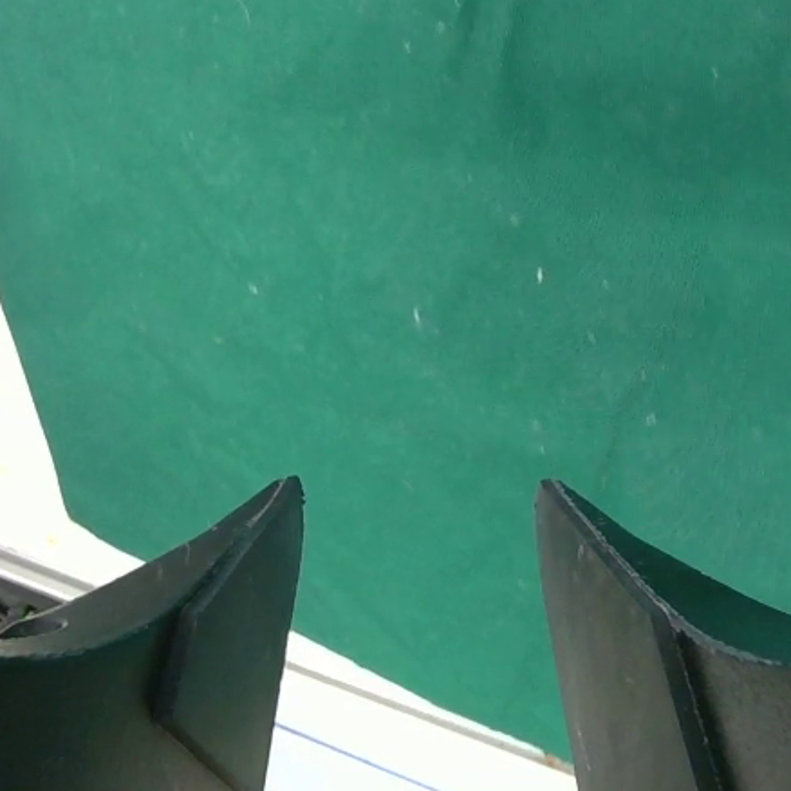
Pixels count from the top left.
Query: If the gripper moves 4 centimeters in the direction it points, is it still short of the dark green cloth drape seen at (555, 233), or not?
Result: Yes
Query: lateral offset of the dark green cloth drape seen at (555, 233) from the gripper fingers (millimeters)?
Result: 39 millimeters to the right
